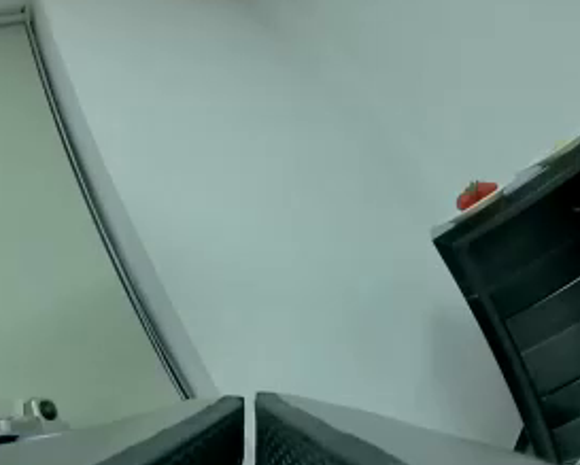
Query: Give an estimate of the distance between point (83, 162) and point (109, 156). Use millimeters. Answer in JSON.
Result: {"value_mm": 156}
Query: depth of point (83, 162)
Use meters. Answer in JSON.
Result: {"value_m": 0.777}
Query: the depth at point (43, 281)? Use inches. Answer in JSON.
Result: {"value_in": 24.8}
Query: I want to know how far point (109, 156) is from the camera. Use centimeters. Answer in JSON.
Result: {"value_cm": 69.7}
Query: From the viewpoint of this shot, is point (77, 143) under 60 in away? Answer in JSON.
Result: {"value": true}
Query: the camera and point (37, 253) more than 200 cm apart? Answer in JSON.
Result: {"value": false}
